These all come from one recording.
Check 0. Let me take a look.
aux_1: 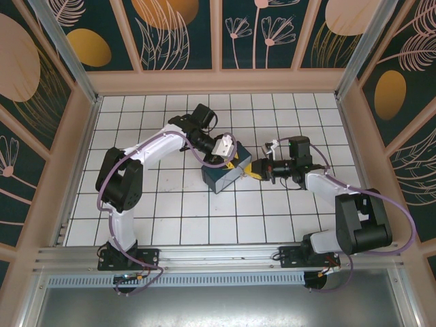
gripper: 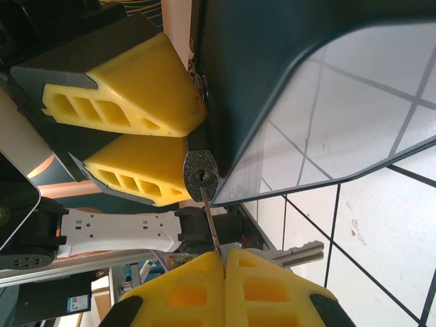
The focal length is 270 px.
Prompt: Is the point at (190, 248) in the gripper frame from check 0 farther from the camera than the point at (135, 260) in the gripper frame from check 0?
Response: No.

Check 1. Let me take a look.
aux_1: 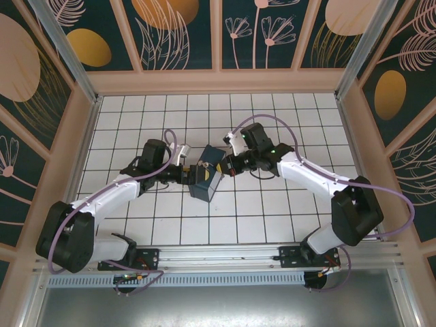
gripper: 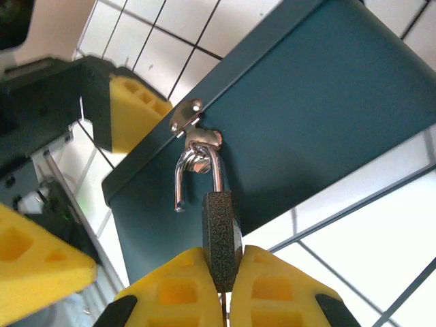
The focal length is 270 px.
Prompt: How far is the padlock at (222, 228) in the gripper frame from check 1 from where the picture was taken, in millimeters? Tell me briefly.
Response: About 78 millimeters from the camera.

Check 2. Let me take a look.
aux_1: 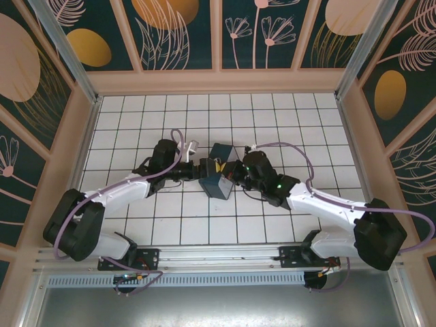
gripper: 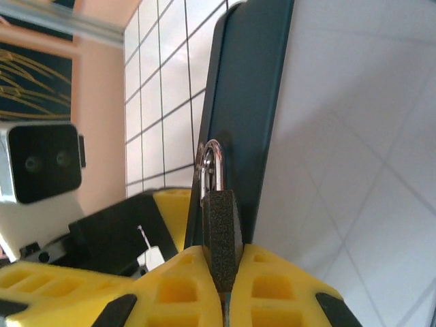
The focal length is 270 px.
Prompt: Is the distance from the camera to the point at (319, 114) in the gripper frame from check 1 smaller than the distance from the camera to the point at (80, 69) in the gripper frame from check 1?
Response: Yes.

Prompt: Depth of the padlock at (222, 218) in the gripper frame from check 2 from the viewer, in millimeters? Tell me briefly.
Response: Maybe 79 millimeters.

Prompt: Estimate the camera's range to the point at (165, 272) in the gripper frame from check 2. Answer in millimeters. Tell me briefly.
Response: Looks like 74 millimeters.

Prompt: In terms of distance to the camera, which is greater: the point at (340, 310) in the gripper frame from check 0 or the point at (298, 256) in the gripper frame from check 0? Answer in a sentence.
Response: It would be the point at (298, 256) in the gripper frame from check 0.

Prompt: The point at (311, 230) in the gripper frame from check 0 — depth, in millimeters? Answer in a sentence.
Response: That's 315 millimeters.

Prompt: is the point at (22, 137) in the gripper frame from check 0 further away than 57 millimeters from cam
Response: Yes.

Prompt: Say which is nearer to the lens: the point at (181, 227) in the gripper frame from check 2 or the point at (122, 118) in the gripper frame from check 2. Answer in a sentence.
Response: The point at (181, 227) in the gripper frame from check 2 is closest.

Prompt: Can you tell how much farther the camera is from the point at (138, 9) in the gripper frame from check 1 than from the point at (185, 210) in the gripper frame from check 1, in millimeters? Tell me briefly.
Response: Something like 275 millimeters.

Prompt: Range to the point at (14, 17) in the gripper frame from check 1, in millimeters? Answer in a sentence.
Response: I'd say 113 millimeters.

